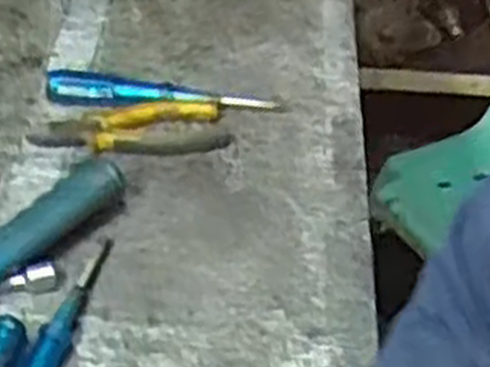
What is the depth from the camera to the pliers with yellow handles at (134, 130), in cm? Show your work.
Edges: (27, 137), (232, 135)
Actual size parallel to the image plane ≈ 16.4 cm
Apparent size = √((232 − 27)² + (137 − 135)²) = 205 px
Focal length ≈ 1000 px
Distance = focal length × actual size ÷ apparent size = 1000 × 16.4 ÷ 205 = 80.0 cm
